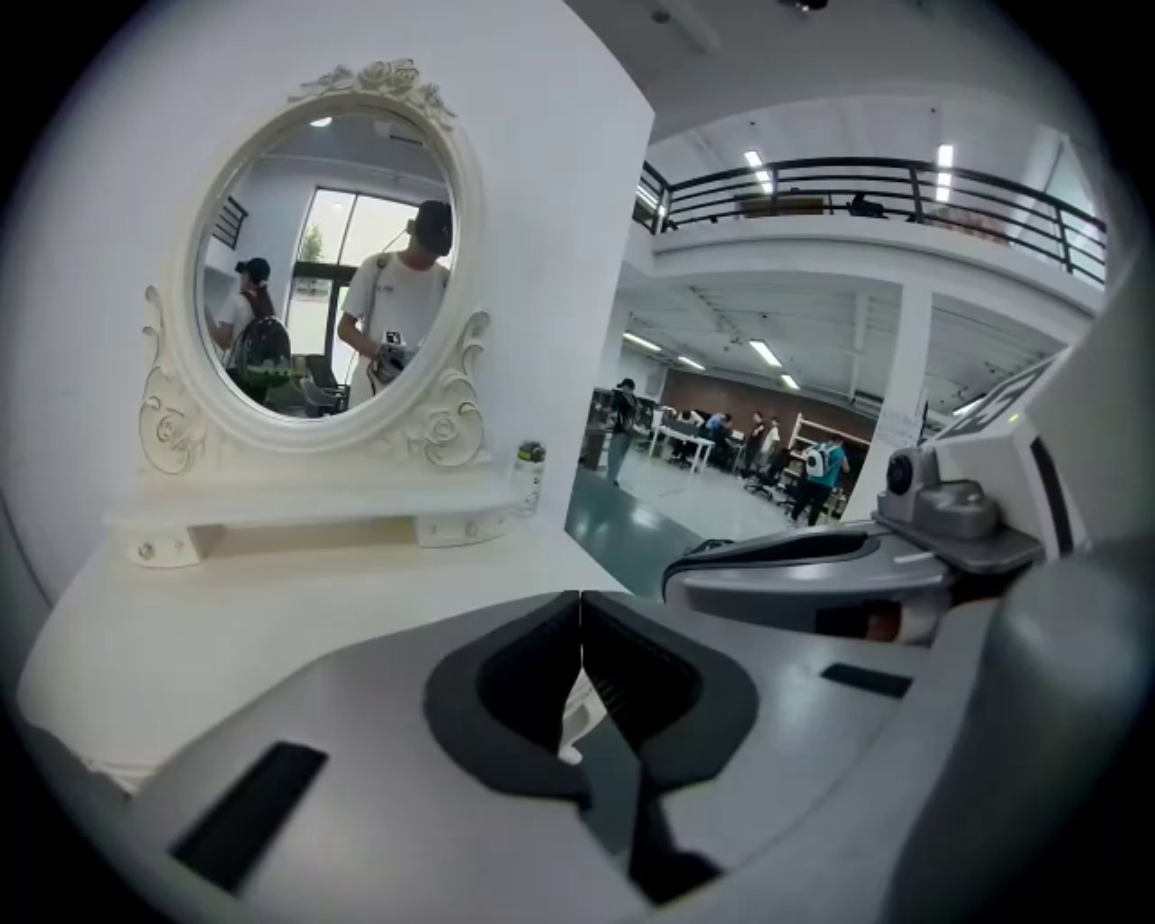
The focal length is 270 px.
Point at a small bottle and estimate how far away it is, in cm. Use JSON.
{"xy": [531, 453], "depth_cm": 55.8}
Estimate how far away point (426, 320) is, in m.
0.406
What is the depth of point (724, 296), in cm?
284.7
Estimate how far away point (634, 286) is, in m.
2.888
